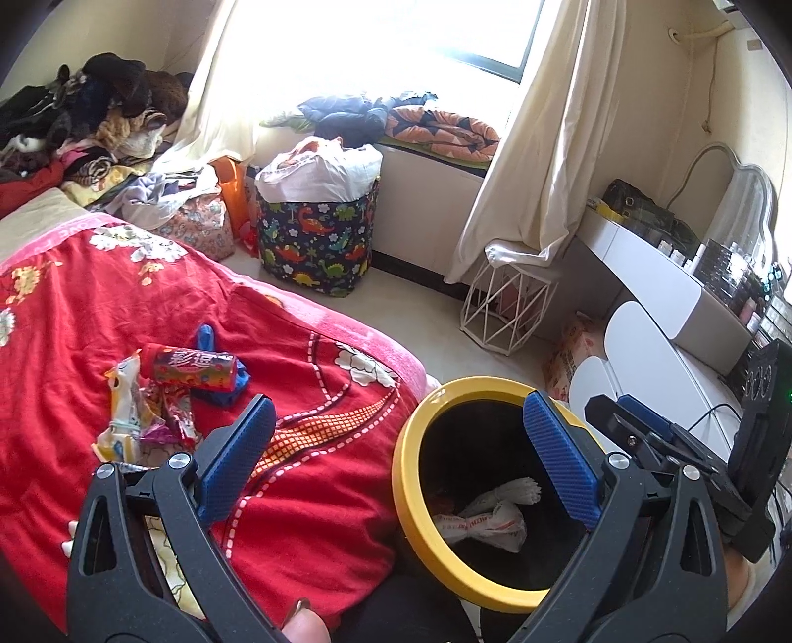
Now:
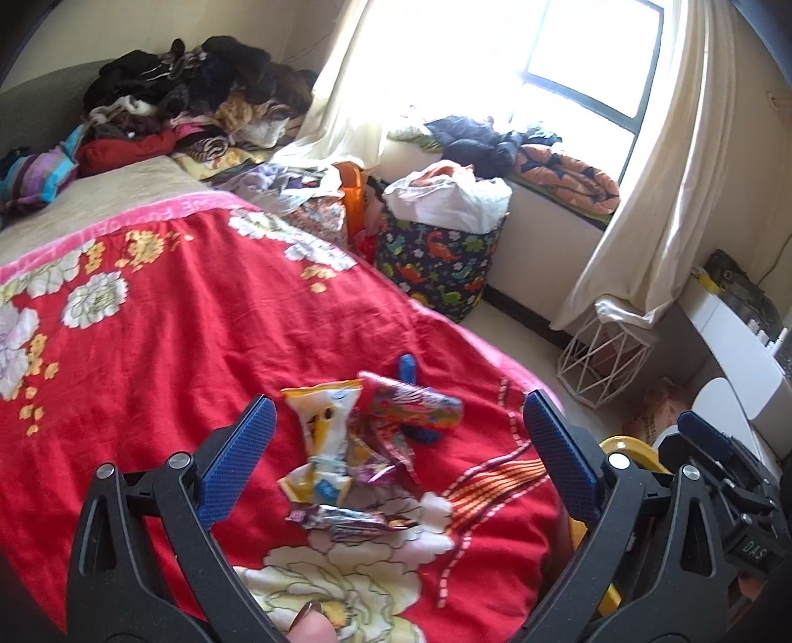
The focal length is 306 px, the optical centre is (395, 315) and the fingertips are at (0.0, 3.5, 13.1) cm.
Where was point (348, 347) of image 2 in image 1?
[163, 329]
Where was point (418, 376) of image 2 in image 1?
[216, 343]
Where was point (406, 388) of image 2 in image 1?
[182, 352]
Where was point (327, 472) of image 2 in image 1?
[120, 434]
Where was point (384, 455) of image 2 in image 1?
[164, 416]
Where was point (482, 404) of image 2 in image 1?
[282, 361]
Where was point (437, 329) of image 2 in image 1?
[239, 295]
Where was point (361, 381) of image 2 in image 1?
[141, 350]
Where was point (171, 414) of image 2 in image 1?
[34, 408]
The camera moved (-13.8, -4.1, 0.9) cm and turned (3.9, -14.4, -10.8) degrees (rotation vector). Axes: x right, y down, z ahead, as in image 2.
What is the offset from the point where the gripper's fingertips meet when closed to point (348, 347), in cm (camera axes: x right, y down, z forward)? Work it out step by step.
Match in image 1: (163, 329)
Lens distortion: too large to triangulate
Depth by eye ≈ 32.2 cm
Right of the camera = (x - centre x) * depth / focal length = (348 - 395) * 32.2 / 306 = -4.9 cm
Down from the camera = (y - centre y) * depth / focal length = (347 - 315) * 32.2 / 306 = 3.4 cm
Offset = (right, down, depth) - fingertips = (-4.9, 3.4, 32.2) - (0.0, 3.5, 13.1) = (-4.9, -0.1, 19.1) cm
Would the fingertips close on that exact spot? no
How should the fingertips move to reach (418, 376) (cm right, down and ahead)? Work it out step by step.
Match in image 1: (216, 343)
Lens distortion: too large to triangulate
Depth by eye ≈ 30.7 cm
Right of the camera ≈ 2.4 cm
Down from the camera ≈ 6.3 cm
Offset = (right, down, depth) - fingertips = (2.4, 6.3, 30.7) - (0.0, 3.5, 13.1) = (2.4, 2.8, 17.6) cm
Would the fingertips close on that exact spot? no
